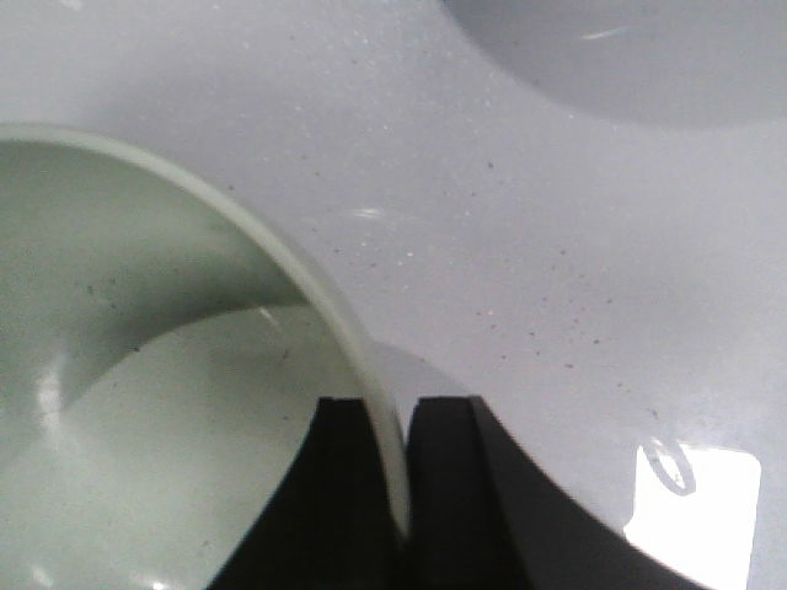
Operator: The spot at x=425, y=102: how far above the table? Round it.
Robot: It's 0 in up.
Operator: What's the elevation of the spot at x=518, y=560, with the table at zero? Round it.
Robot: It's 4 in up.
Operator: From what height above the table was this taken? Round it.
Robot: The camera is at 7 in.
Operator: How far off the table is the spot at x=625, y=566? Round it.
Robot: Its height is 4 in.
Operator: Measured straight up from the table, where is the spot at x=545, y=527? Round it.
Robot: It's 4 in up.
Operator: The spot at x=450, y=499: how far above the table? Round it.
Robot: Its height is 4 in.
